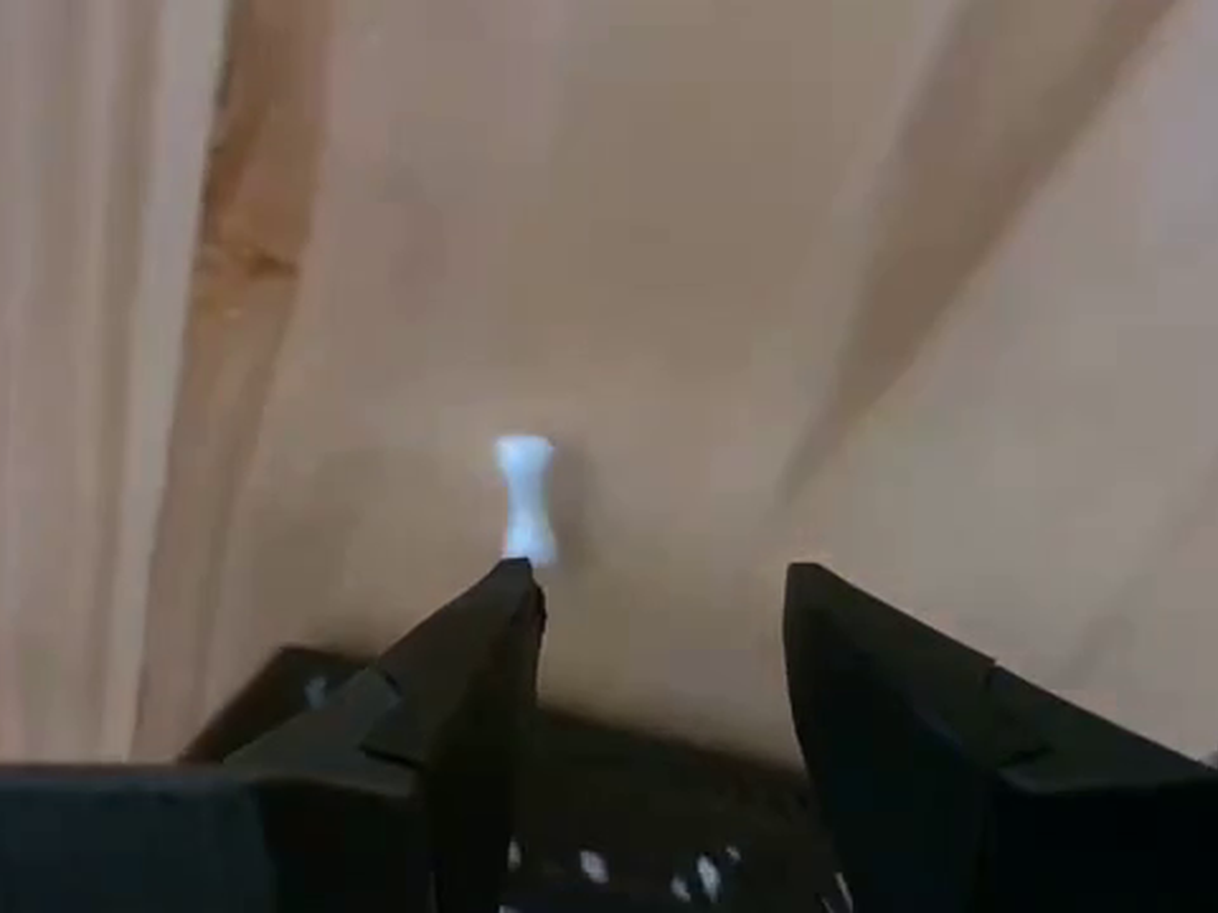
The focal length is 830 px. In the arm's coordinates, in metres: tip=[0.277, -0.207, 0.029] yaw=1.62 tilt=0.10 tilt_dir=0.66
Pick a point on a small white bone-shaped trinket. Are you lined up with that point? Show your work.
Small white bone-shaped trinket: pixel (521, 490)
Going straight down, the gripper lands at: (640, 483)
Error right in the picture ≈ -0.021 m
Error up in the picture ≈ -0.001 m
Picture right, in the arm's axes = (cos(yaw), sin(yaw)) = (cos(1.62), sin(1.62)) = (-0.049, 0.999)
Picture up, in the arm's axes = (-sin(yaw), cos(yaw)) = (-0.999, -0.049)
Move = error right × picture right + error up × picture up = -0.021 × (-0.049, 0.999) + (-0.001) × (-0.999, -0.049) = (0.002, -0.021) m
Goal = tip + move = (0.277, -0.207) + (0.002, -0.021) = (0.279, -0.228) m
Length of the move = √(0.002² + (-0.021)²) = 0.021 m
Lined up (within 0.02 m)? 0.021 ≥ 0.02, so no
